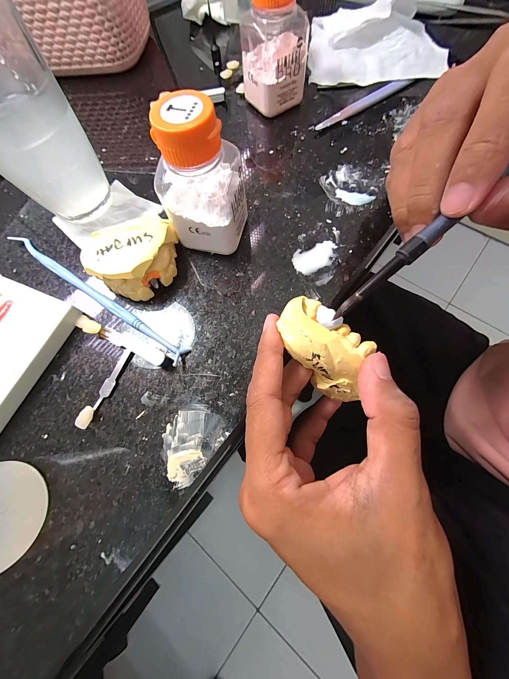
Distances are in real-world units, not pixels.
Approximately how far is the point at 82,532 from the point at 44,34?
397 mm

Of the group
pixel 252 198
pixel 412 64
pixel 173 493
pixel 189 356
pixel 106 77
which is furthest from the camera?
pixel 106 77

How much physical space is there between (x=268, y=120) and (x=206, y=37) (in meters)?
0.18

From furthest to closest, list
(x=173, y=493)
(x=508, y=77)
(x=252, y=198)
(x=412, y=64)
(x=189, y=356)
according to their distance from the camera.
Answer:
(x=412, y=64), (x=252, y=198), (x=189, y=356), (x=173, y=493), (x=508, y=77)

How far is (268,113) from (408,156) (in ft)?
0.50

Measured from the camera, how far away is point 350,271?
6.19 inches

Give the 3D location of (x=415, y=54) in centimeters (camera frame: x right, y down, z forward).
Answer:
(14.1, -25.0, 21.3)

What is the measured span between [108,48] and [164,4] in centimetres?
14.3

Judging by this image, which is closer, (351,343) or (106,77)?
(351,343)

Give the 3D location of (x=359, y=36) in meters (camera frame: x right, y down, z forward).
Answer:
(0.095, -0.275, 0.220)

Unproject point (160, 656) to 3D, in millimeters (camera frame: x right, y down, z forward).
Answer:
(-258, 868, 664)

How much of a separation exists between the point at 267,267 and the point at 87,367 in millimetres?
127

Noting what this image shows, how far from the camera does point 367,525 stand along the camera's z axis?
92 millimetres

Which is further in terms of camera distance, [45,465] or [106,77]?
[106,77]

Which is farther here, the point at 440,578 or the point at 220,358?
the point at 220,358

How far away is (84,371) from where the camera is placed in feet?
0.47

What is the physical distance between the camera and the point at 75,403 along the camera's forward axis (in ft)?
0.45

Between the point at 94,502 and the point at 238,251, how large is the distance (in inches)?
6.45

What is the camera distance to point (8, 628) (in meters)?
0.11

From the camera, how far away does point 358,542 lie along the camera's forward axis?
9.1cm

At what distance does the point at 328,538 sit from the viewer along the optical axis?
92 mm

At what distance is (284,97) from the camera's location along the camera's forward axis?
0.659 ft

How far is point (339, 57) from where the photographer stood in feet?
0.73
